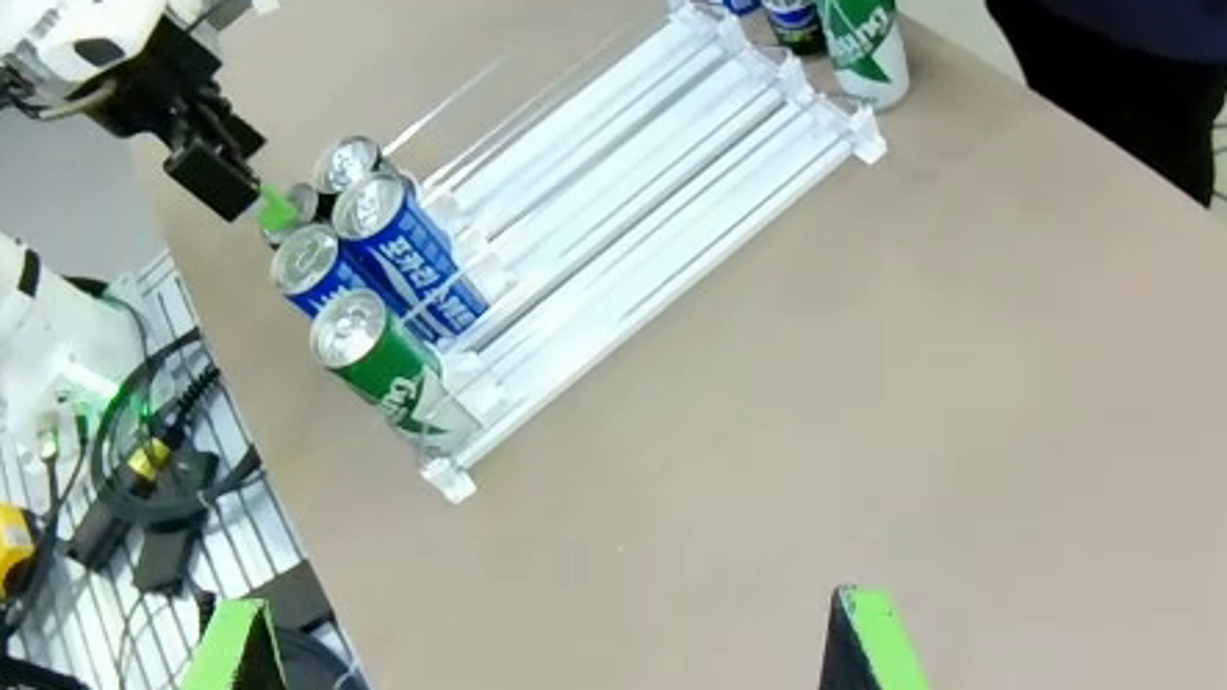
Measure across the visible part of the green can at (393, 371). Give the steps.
Actual span ≈ 4.6 cm
Edge pixels: (366, 398), (422, 344)
Span in the image = sqrt((422 - 366)^2 + (398 - 344)^2) = 78 px
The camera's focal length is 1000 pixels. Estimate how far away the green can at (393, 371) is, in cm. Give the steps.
Distance from the camera = focal length * actual span / span in the image = 1000 * 4.6 / 78 = 59.0 cm
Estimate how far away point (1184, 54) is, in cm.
77.5
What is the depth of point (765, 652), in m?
0.528
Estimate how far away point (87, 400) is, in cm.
100.9
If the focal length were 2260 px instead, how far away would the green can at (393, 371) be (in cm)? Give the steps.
Distance from the camera = focal length * actual span / span in the image = 2260 * 4.6 / 78 = 133.3 cm
